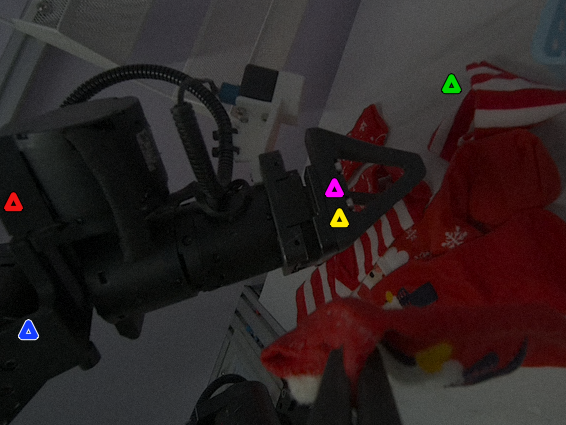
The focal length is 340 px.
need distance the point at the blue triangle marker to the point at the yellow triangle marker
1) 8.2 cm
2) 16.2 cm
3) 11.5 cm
2
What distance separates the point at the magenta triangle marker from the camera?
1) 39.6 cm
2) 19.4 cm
2
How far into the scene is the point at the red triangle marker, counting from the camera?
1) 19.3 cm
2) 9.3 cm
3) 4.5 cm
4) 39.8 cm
1
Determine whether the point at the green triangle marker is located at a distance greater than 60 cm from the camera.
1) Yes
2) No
2
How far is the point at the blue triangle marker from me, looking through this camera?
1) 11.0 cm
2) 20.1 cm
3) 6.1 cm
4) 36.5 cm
2
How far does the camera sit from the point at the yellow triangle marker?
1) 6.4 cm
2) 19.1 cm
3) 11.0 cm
2
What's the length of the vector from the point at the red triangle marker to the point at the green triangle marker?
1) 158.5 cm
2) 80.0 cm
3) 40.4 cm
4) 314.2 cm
3
